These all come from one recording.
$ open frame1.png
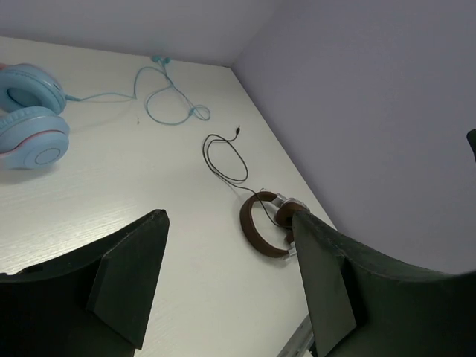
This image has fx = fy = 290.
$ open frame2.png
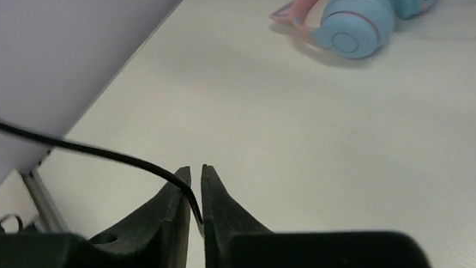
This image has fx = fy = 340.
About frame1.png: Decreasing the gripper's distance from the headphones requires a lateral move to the left.
